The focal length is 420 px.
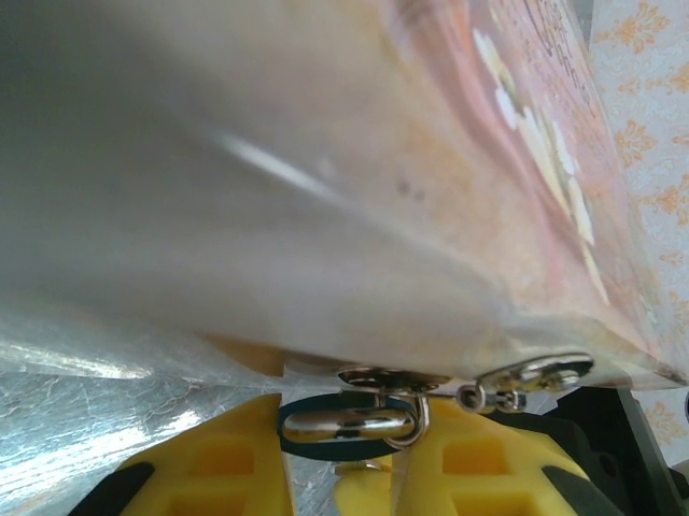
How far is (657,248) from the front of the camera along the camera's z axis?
20.53 inches

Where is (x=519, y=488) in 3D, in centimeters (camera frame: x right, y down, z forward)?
(2.4, 3.1, 5.7)

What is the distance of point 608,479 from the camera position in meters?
0.13

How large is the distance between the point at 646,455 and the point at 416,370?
0.11m

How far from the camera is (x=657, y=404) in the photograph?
527 mm

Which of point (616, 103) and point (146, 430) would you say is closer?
point (146, 430)

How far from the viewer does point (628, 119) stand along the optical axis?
536 mm

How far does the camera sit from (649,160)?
1.713 ft

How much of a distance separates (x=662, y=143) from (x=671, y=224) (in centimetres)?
9.9

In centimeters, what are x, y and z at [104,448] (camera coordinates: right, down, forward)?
(-8.4, 6.8, 15.0)

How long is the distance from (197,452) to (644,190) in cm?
62.6

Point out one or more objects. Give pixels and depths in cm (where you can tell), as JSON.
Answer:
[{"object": "tiny blue padlock", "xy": [323, 445], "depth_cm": 7.4}, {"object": "small metal clasp", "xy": [528, 375]}, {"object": "metal hasp", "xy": [393, 377], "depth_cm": 7.2}]

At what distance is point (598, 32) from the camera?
554mm

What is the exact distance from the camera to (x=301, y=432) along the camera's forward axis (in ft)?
0.23

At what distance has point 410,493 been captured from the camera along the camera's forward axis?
0.186 feet

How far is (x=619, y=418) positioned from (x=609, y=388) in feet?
0.03

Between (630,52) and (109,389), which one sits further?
(630,52)

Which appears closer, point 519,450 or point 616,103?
point 519,450
